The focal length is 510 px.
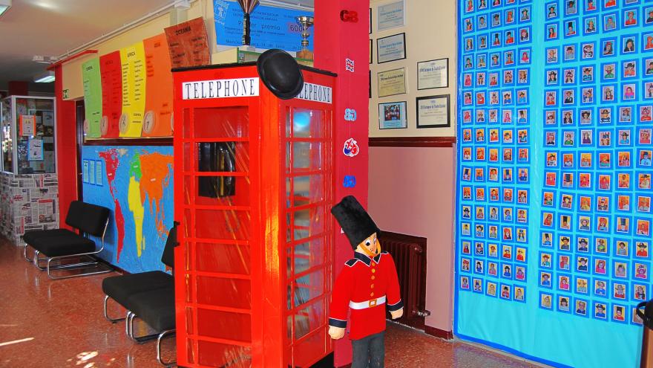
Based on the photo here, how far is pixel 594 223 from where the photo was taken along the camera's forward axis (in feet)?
10.2

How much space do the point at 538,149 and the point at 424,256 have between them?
3.92 feet

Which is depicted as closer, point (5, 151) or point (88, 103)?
point (88, 103)

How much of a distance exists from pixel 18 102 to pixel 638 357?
8.56 meters

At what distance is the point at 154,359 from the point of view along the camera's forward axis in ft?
11.8

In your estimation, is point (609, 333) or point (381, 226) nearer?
point (609, 333)

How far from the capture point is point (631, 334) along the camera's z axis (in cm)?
300

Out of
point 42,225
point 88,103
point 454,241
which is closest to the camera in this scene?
point 454,241

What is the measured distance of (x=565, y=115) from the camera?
321cm

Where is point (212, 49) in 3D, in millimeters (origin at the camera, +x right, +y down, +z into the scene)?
(-964, -1137, 4293)

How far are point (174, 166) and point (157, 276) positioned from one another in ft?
5.65

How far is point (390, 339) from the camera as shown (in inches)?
153

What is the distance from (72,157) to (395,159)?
18.9 ft

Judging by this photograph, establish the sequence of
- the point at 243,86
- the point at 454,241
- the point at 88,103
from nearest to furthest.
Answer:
the point at 243,86 → the point at 454,241 → the point at 88,103

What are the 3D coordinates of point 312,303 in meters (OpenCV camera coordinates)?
(-0.09, 0.74, 3.15)

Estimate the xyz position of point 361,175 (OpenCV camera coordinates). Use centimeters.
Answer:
(23, -6, 332)

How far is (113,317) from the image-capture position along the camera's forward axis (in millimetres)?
4484

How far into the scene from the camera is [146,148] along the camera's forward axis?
208 inches

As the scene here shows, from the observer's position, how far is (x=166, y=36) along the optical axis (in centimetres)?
469

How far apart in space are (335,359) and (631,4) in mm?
2788

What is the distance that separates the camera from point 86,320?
439 centimetres

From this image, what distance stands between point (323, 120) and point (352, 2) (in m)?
0.75

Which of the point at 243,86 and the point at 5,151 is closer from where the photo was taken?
the point at 243,86
